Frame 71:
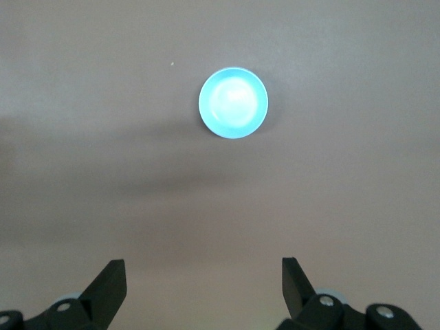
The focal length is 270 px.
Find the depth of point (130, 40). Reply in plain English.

19.0in.

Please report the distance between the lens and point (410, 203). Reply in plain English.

Somewhere near 21.1in.

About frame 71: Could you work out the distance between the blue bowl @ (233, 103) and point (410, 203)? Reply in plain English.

Close to 16.3in.

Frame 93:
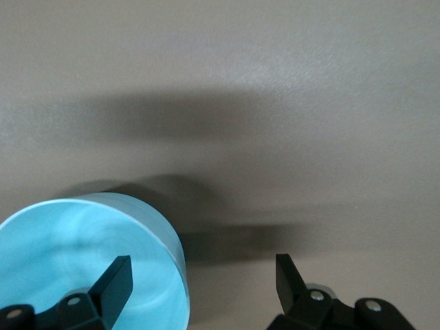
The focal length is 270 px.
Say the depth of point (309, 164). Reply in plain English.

6.7in, roughly.

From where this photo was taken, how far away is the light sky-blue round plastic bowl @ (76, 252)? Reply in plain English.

Roughly 7.5in from the viewpoint.

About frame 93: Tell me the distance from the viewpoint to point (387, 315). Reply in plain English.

3.7in, roughly.

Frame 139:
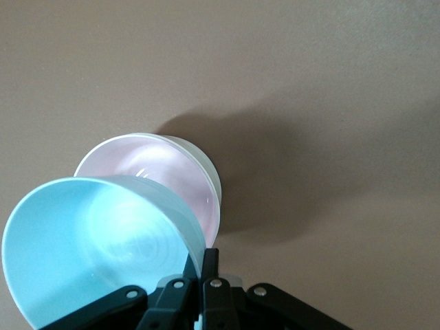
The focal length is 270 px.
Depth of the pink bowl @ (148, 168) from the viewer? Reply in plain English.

It's roughly 9.9in from the lens.

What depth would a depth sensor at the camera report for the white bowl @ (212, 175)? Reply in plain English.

The camera is 9.0in from the white bowl @ (212, 175).

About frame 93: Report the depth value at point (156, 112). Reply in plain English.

About 6.6in.

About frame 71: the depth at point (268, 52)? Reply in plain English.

The camera is 18.8in from point (268, 52).

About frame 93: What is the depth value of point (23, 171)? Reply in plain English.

Its depth is about 7.1in.

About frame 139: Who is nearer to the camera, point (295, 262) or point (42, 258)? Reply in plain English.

Point (42, 258), by the look of it.

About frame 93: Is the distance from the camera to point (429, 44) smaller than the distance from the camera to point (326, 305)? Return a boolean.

False

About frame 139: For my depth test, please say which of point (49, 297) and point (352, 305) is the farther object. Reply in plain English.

Point (352, 305), by depth.

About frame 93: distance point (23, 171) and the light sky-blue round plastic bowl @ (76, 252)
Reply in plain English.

It comes to 2.6in.

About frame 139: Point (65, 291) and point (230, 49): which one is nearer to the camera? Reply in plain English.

Point (65, 291), it seems.

